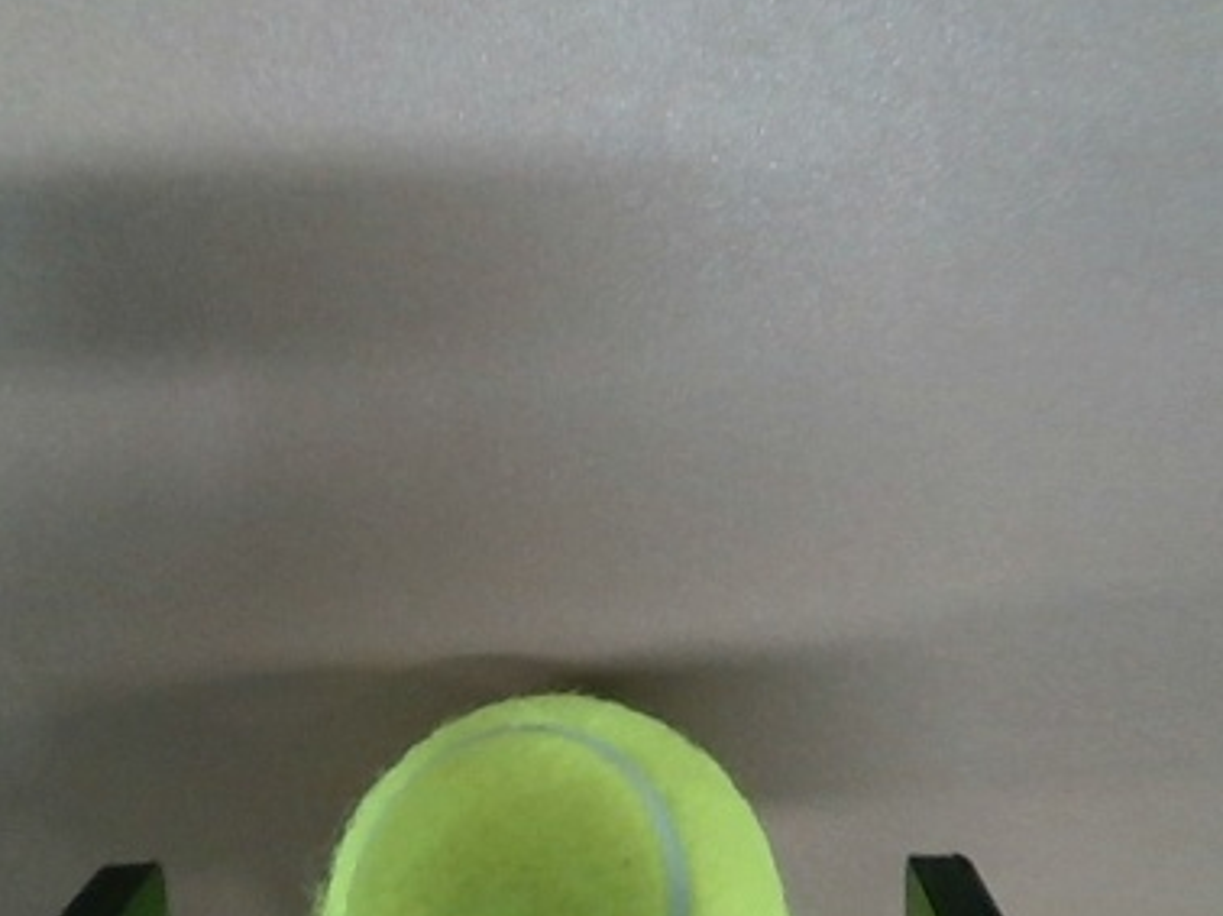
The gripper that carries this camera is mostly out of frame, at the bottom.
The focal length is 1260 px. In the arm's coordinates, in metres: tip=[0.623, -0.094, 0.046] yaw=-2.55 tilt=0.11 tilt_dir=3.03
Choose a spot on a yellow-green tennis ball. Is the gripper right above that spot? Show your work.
Yellow-green tennis ball: pixel (554, 904)
Spot straight below the gripper: (540, 888)
Error right in the image ~ 0.002 m
Error up in the image ~ 0.000 m
Image right, in the arm's axes = (cos(yaw), sin(yaw)) = (cos(-2.55), sin(-2.55)) = (-0.830, -0.558)
Image up, in the arm's axes = (-sin(yaw), cos(yaw)) = (0.558, -0.830)
Move = error right * image right + error up * image up = 0.002 * (-0.830, -0.558) + 0.000 * (0.558, -0.830) = (-0.002, -0.001) m
New position = tip + move = (0.623, -0.094) + (-0.002, -0.001) = (0.621, -0.095) m
Length of the move = sqrt((-0.002)**2 + (-0.001)**2) = 0.002 m
Lined up (within 0.02 m)? 0.002 < 0.02, so yes
